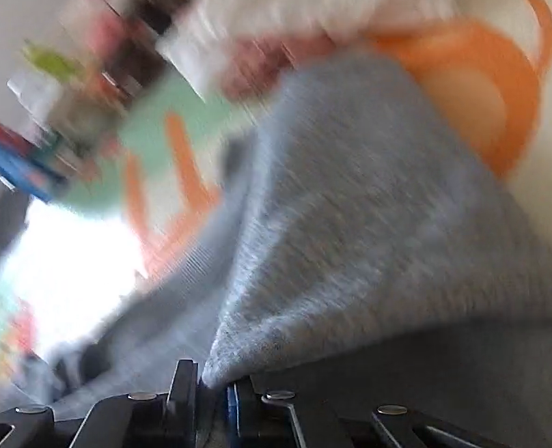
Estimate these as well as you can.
<question>If I drew a straight line from the surface at (x=319, y=46) to the surface at (x=487, y=105), how long would it be? Report lengths in millimeters.</question>
<answer>The distance is about 162 mm.</answer>
<question>How far back from the lens is the surface at (x=281, y=421)? Report lengths in millimeters.</question>
<answer>Close to 92 mm.</answer>
<question>Is the camera closer to the surface at (x=319, y=46) than to the surface at (x=63, y=29)? (Y/N)</question>
<answer>Y</answer>
<question>How far away from the viewer does the surface at (x=520, y=131) sit? Report lengths in millimeters.</question>
<answer>That's 255 mm.</answer>
<question>Work out which of the surface at (x=67, y=274) and the surface at (x=487, y=105) is closer to the camera.</question>
<answer>I'd say the surface at (x=487, y=105).</answer>
